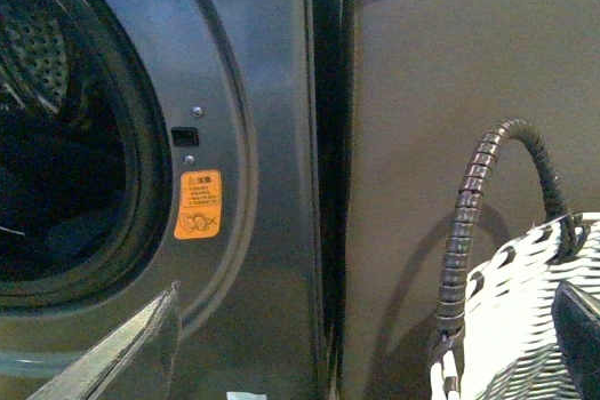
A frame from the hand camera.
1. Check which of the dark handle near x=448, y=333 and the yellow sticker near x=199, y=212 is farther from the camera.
the yellow sticker
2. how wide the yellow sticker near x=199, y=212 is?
3.3 cm
